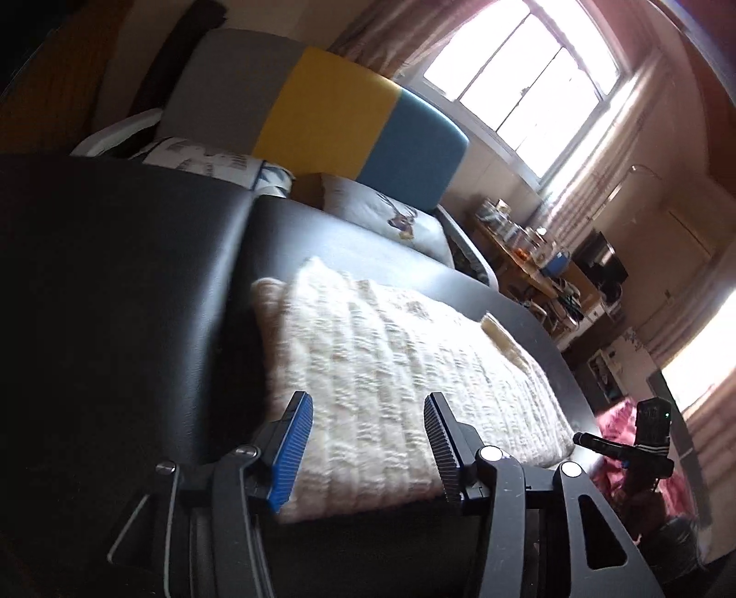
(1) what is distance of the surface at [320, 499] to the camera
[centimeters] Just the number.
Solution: 13.7
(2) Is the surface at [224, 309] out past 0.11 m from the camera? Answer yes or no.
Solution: Yes
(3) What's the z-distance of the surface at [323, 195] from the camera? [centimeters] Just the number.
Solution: 83.1
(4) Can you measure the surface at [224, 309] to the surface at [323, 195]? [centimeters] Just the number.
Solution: 71.5
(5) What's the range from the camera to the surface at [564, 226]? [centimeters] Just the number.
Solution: 137.1
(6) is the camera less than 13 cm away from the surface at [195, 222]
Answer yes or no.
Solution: No
